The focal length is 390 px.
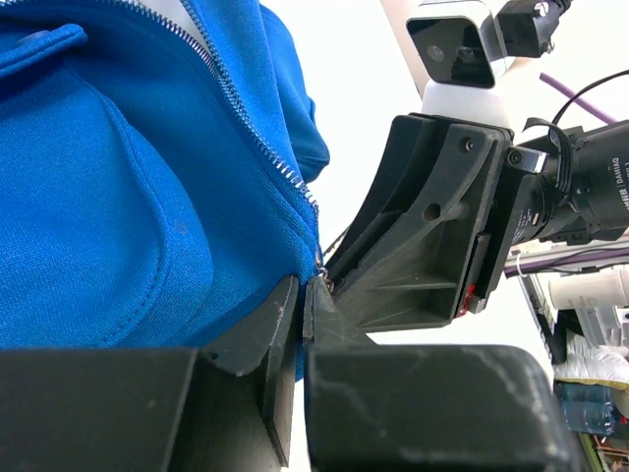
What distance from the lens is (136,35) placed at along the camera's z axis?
14.2 centimetres

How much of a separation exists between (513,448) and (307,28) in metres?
0.458

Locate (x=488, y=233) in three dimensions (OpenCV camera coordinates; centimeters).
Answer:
(8.7, -0.4, 19.3)

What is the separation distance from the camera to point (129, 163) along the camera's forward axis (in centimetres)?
14.1

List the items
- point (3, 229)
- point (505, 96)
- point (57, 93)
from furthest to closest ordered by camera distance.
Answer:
1. point (505, 96)
2. point (57, 93)
3. point (3, 229)

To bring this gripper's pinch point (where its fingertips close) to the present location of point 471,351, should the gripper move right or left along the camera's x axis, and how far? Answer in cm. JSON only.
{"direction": "right", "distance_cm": 2.0}

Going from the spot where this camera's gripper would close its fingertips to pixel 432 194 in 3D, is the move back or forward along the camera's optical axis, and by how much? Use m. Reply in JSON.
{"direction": "forward", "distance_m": 0.027}

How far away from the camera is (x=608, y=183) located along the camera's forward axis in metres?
0.201

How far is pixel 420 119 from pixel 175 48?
0.390 ft

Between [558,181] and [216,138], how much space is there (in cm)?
18.8

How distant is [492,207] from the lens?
0.623ft

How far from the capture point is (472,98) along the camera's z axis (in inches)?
7.72

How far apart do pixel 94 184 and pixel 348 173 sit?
0.305 m

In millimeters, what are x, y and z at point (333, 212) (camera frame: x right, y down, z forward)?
(16, -28, 377)

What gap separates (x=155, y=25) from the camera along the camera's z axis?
13.7 cm

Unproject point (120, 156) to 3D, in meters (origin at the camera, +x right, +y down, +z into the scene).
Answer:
(-0.073, -0.031, 0.141)

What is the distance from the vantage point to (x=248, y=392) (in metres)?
0.050

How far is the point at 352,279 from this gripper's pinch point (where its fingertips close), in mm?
36

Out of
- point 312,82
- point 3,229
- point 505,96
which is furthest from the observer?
point 312,82

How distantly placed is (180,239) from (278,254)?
35 millimetres

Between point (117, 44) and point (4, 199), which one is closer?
point (4, 199)

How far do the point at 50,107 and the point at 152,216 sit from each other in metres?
0.057

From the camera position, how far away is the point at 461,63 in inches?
7.52

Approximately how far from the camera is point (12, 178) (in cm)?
12.4

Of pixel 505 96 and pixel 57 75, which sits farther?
pixel 505 96

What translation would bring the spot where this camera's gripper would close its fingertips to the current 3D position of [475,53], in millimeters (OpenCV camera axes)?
(81, -105, 31)

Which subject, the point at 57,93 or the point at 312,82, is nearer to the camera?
the point at 57,93
